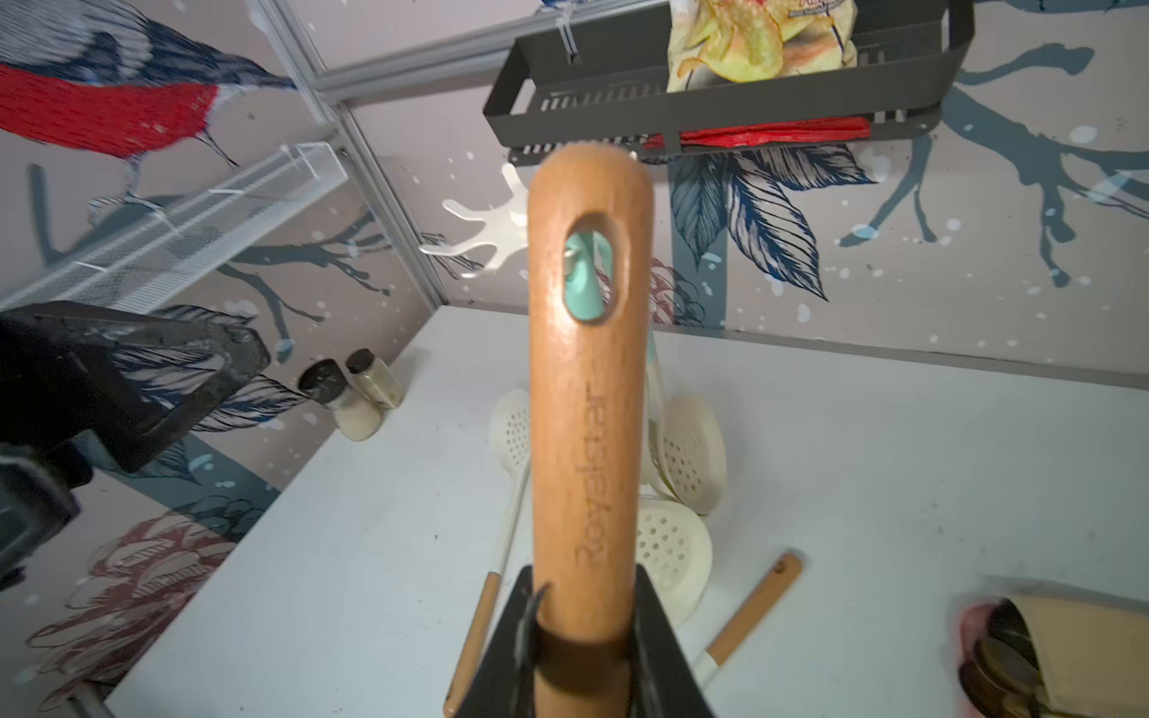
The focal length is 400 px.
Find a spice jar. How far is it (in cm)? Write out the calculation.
Location: (325, 385)
Edge pixels: (309, 367), (374, 432)
Span in the image = sqrt((374 - 309)^2 + (432 - 367)^2) = 92 px
Physical span: about 13.9 cm
Depth = focal length * physical span / span in the image = 400 * 13.9 / 92 = 60.4 cm
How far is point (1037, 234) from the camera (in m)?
0.453
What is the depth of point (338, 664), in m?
0.457
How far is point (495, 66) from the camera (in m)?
0.510
